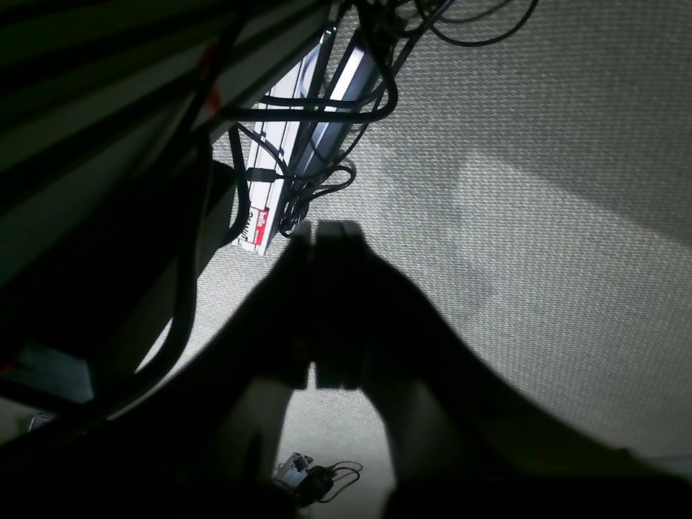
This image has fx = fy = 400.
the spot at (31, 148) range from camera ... 4.2 inches
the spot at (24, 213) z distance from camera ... 4.2 inches
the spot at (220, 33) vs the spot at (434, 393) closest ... the spot at (434, 393)
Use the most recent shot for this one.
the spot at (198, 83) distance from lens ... 6.9 inches
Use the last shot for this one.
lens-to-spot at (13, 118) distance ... 4.1 inches
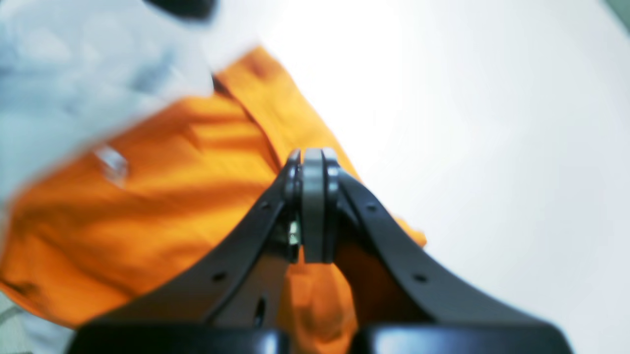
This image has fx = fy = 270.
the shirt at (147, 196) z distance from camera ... 6.4 inches
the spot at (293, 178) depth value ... 3.9 inches
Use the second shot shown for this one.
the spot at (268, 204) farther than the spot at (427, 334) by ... 2.0 inches
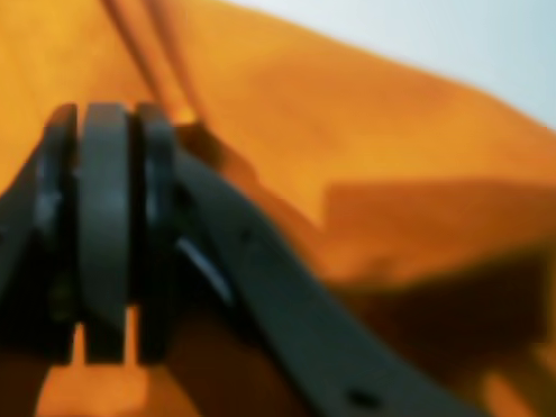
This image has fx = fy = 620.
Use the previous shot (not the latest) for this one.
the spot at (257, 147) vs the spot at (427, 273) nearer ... the spot at (427, 273)
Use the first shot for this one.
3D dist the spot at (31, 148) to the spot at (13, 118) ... 0.3 inches
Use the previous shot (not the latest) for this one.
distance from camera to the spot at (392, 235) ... 2.8 inches
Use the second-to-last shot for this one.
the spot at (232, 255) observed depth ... 2.6 inches
